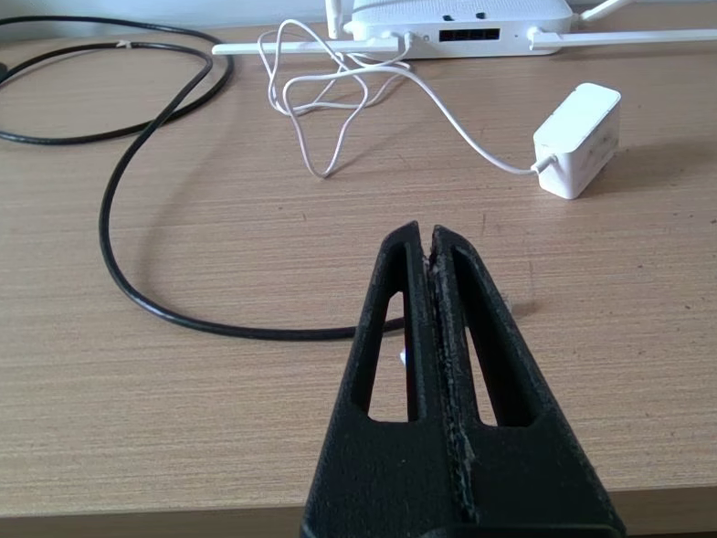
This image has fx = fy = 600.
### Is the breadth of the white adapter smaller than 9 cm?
Yes

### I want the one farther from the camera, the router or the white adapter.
The router

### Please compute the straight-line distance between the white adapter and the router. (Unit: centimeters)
28.6 cm

